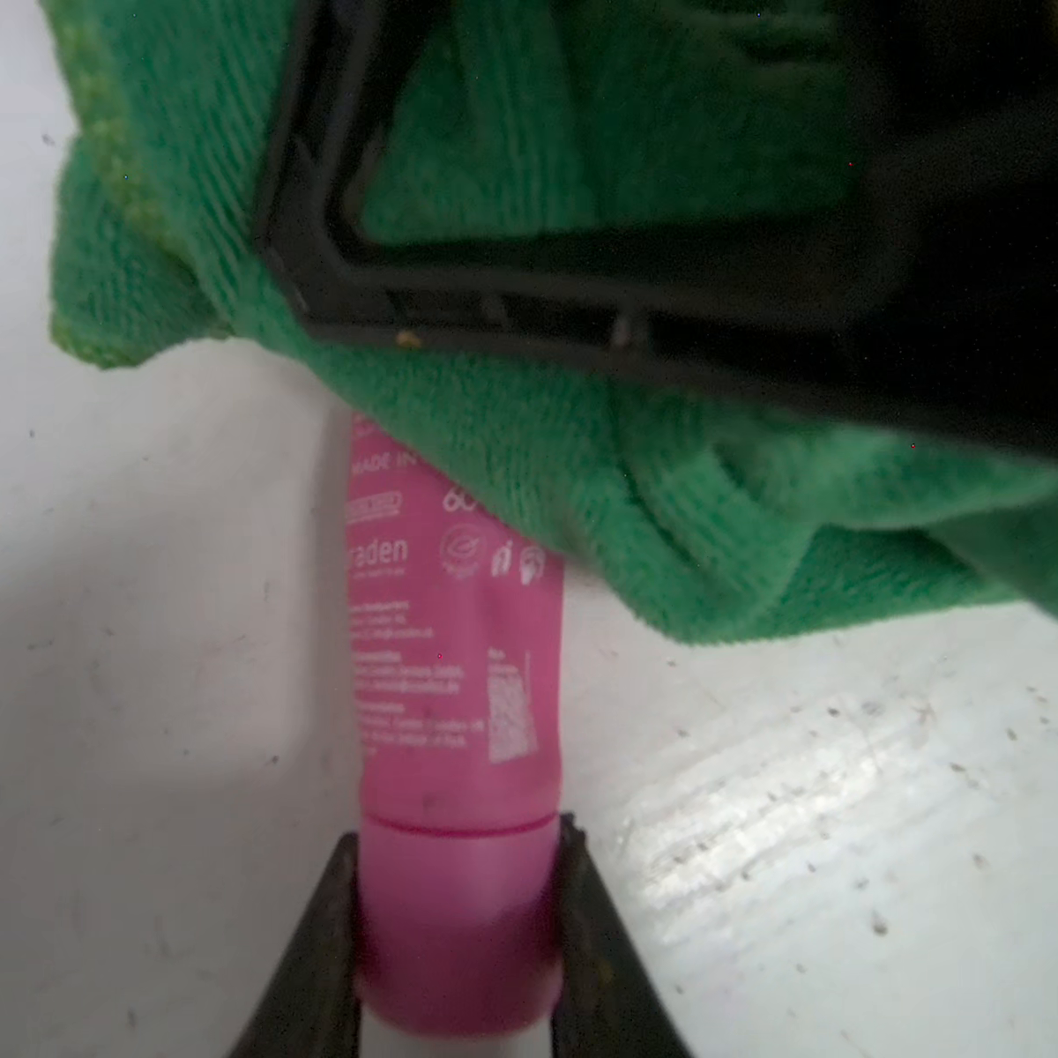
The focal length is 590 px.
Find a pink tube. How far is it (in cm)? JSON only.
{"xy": [452, 582], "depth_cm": 8.1}
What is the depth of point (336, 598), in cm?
10.2
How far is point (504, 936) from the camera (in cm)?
7.7
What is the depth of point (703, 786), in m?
0.10
